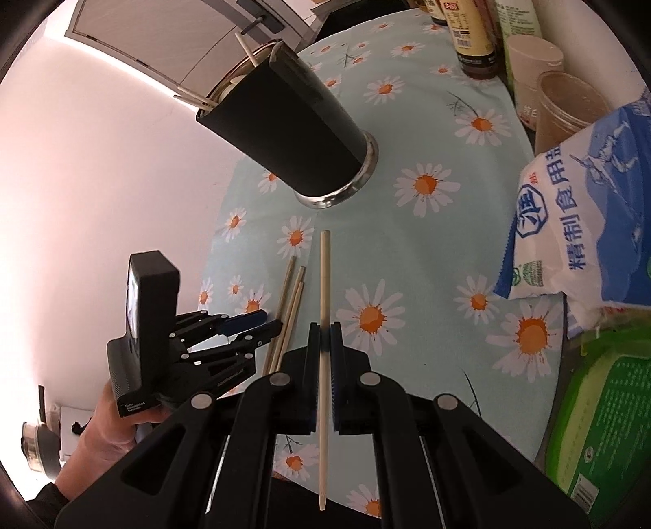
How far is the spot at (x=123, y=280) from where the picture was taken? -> The spot at (x=123, y=280) sits about 1.074 meters away.
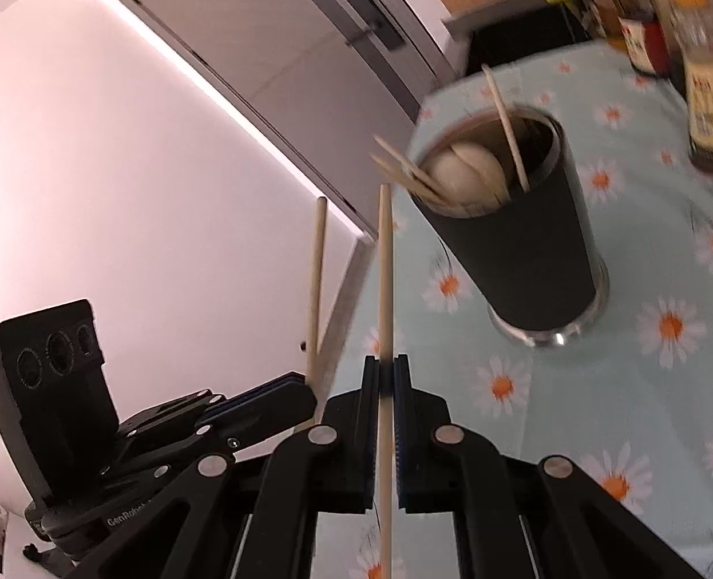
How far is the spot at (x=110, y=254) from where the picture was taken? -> The spot at (x=110, y=254) sits about 1.091 meters away.
